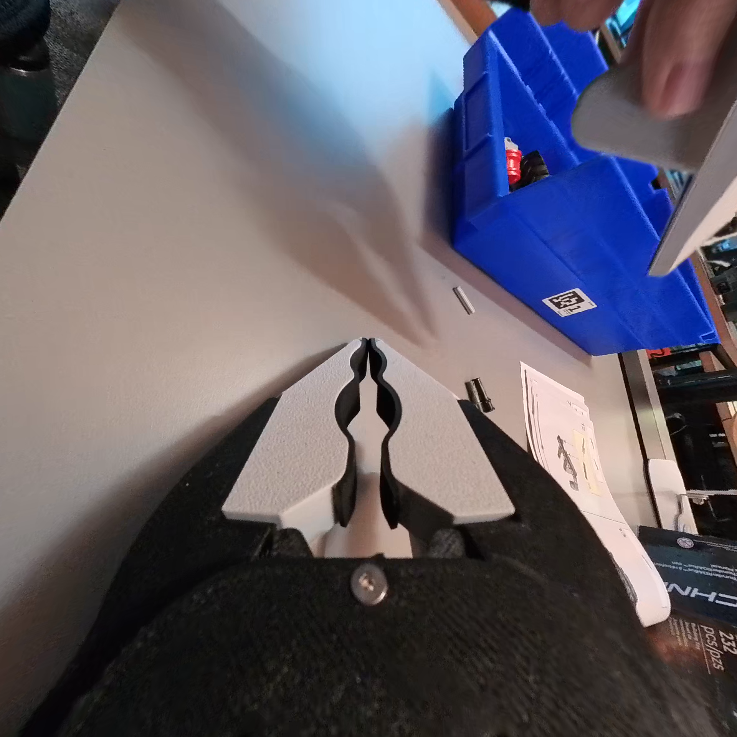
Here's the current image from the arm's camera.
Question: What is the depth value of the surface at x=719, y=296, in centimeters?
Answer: 130.4 centimeters.

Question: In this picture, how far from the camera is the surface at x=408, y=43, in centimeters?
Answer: 28.3 centimeters.

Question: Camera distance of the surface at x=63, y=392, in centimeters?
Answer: 9.0 centimeters.

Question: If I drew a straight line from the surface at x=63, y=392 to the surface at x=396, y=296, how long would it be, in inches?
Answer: 6.0 inches.

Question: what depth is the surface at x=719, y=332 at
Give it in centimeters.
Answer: 122.9 centimeters.

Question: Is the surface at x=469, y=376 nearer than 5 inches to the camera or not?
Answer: No.

